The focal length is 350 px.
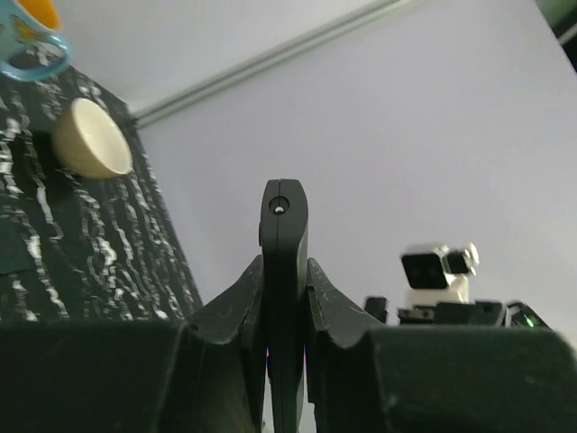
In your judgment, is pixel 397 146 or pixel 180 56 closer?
pixel 180 56

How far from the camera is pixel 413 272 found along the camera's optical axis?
0.36 metres

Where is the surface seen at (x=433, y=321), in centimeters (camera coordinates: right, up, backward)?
(13.3, -9.4, -32.4)

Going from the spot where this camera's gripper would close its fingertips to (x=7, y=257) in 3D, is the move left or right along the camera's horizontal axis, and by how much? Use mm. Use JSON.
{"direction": "left", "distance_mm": 274}

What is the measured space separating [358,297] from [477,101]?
51.3 centimetres

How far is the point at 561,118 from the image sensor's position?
756 millimetres

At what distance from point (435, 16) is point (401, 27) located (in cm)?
8.0

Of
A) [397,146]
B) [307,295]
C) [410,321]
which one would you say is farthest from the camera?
[397,146]

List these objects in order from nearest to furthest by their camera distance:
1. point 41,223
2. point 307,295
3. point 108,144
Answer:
1. point 307,295
2. point 41,223
3. point 108,144

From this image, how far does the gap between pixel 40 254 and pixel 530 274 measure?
2.878ft

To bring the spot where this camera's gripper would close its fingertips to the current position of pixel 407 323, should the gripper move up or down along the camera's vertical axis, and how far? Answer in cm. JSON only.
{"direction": "down", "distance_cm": 8.2}

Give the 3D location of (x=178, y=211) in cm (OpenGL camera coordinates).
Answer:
(-26.2, 1.9, -82.2)

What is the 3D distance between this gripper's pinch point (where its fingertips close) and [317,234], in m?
0.66

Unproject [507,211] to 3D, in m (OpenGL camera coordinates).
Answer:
(0.474, 0.018, -0.759)

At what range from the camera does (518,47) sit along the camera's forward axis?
777mm

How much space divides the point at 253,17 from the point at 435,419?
0.80m

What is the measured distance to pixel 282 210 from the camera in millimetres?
99

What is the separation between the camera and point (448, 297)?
13.34 inches

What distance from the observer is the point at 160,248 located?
0.66m

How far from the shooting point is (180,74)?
30.80 inches

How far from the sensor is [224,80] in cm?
83.3

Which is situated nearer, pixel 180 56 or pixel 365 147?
pixel 180 56

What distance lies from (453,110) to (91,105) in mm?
716

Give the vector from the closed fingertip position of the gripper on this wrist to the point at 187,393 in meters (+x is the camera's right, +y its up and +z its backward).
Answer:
(-0.010, -0.001, 0.108)

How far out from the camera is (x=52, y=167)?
0.46 meters

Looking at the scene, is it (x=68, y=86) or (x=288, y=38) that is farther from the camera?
(x=288, y=38)

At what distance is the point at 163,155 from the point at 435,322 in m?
0.74
